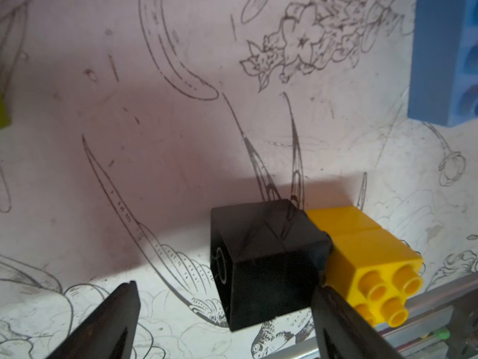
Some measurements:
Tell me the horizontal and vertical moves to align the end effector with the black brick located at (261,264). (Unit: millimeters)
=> 12 mm to the right and 22 mm up.
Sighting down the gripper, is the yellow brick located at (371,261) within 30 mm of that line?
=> no
